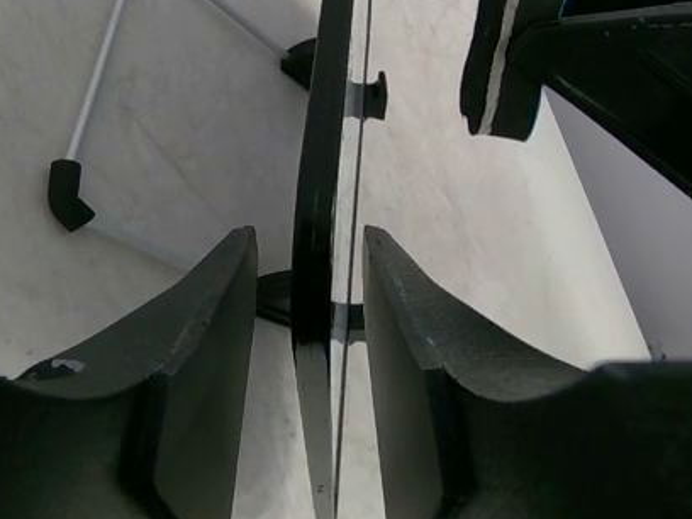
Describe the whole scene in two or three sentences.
Two dark gripper fingers reach in from the bottom of the view, on either side of a long, narrow strip that is mostly black with a paler lower end. Behind them is a pale, slightly marked surface with thin light rods and black fittings. More black parts, one with a light stripe, show at the upper right.
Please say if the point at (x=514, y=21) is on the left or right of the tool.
Right.
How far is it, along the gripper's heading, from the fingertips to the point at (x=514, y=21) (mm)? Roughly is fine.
78 millimeters.
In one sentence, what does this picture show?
It shows a gripper's two dark fingers around a long, narrow black strip, with a pale surface, thin rods and black fittings behind.
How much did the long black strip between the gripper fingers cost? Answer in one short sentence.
The photo can't show what it cost.
